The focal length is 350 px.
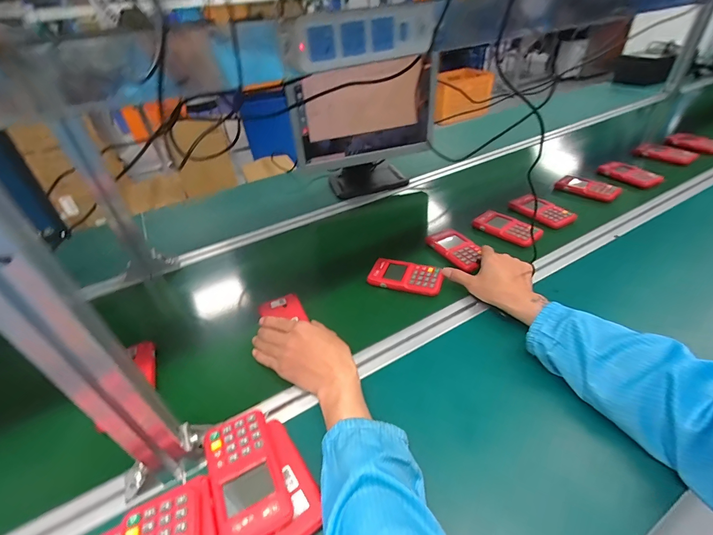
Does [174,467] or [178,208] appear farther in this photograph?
[178,208]

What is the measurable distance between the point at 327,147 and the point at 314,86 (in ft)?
0.512

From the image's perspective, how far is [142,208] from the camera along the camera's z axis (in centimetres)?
146.8

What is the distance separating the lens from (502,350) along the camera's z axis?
502mm

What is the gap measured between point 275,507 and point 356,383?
15.0 cm

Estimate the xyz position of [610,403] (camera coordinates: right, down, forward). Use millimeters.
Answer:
(292, 156, 401)

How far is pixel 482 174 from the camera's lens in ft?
3.247

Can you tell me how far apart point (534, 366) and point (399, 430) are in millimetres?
220

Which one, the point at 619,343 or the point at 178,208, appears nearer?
the point at 619,343

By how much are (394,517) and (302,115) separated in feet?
2.414

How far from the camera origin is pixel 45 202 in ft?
2.040

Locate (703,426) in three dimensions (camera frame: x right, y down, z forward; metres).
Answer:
(0.330, 0.151, 0.331)

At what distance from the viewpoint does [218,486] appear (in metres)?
0.360

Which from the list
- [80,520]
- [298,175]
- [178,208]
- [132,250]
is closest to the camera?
[80,520]

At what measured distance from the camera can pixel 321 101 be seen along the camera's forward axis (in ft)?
2.869

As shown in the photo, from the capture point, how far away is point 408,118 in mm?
978

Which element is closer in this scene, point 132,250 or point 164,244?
point 132,250

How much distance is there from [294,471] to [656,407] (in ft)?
1.281

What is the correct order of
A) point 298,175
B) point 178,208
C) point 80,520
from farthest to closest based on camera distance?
point 178,208 → point 298,175 → point 80,520

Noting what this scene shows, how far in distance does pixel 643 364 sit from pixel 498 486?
0.696 feet

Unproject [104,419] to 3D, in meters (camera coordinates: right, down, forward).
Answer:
(-0.225, 0.136, 0.312)

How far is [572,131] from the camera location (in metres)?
1.113

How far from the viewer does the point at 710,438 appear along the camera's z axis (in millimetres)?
328
